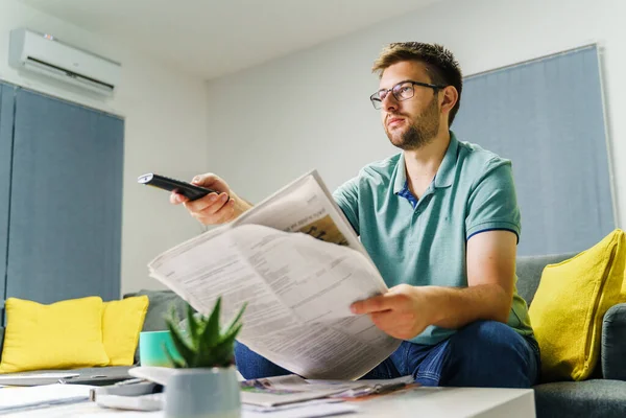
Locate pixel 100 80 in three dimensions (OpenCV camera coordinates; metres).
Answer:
(-1.39, -0.84, 4.07)

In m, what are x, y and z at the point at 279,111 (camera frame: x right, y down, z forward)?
(-0.25, -0.71, 4.55)

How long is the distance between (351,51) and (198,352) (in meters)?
3.83

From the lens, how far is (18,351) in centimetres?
299

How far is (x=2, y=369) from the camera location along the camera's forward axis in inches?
115

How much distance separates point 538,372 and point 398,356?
0.44 m

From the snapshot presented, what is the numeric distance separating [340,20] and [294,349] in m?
3.38

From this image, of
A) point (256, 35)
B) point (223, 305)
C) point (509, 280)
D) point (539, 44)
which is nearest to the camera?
point (223, 305)

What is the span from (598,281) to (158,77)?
3.76 m

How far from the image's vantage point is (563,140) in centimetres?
325

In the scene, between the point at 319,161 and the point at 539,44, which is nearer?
the point at 539,44

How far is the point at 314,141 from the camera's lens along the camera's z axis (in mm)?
4312

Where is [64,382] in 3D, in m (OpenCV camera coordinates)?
(-0.47, 0.33, 1.17)

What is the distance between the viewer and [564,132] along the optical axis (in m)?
3.25

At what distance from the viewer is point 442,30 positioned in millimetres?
3777

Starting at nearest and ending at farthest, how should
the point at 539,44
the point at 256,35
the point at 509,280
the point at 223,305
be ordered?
the point at 223,305
the point at 509,280
the point at 539,44
the point at 256,35

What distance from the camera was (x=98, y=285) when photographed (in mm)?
4027

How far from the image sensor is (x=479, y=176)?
1.31 m

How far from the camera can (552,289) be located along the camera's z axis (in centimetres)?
177

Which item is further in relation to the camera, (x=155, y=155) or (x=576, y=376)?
(x=155, y=155)

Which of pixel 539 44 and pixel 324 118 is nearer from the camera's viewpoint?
pixel 539 44

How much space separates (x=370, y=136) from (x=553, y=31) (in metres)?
1.23

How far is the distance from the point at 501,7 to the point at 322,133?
1.39m
